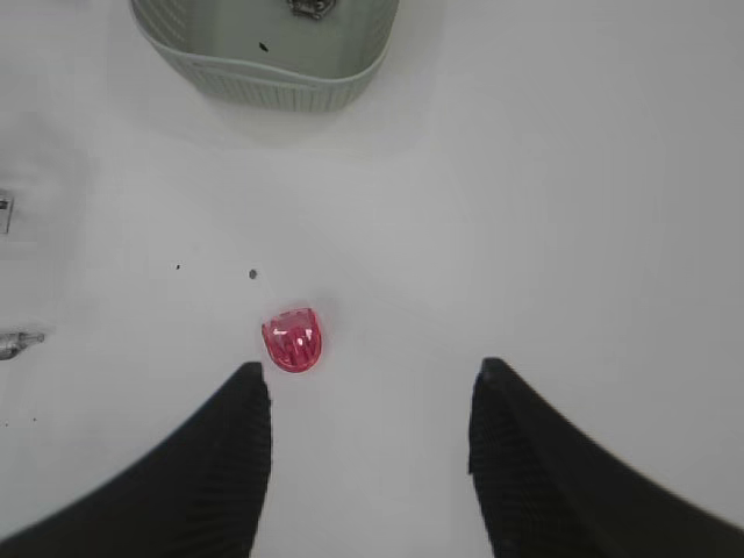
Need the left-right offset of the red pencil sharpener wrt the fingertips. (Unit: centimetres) 4.7 cm left
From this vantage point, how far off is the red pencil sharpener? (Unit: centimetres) 37.9 cm
